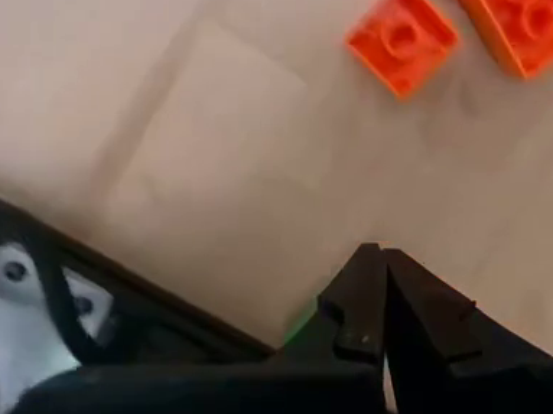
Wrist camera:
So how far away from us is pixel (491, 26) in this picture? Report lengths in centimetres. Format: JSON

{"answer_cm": 16.7}

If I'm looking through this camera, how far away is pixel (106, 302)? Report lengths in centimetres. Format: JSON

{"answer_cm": 20.7}

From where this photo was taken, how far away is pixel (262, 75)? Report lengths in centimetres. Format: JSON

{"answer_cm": 19.6}

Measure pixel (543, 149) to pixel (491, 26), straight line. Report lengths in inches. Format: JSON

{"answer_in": 2.5}

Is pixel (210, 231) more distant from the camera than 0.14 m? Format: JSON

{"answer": true}

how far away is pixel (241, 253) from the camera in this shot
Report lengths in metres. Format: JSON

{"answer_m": 0.220}

